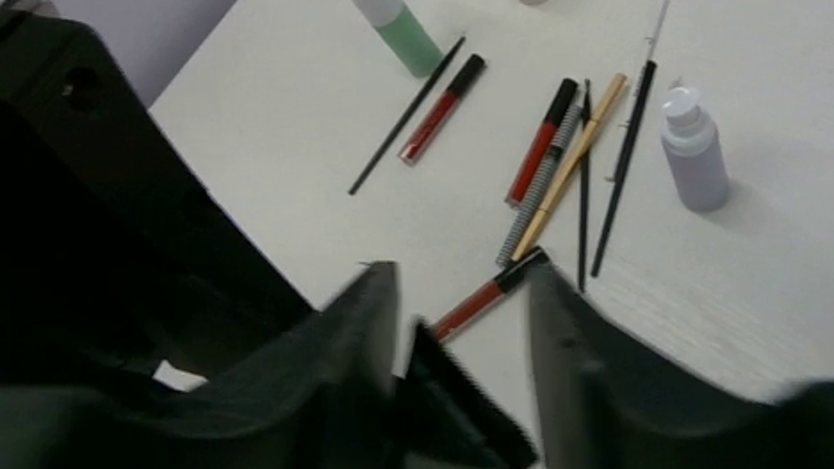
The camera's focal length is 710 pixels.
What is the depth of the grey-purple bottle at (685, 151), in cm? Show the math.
Real size ≈ 2.8 cm
Edges: (667, 156), (719, 143)
Size in the image = sqrt((719 - 667)^2 + (156 - 143)^2) = 54 px
Distance = focal length * real size / size in the image = 710 * 2.8 / 54 = 36.8 cm
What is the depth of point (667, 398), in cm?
7.7
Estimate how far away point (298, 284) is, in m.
0.547
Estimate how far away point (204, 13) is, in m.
0.762
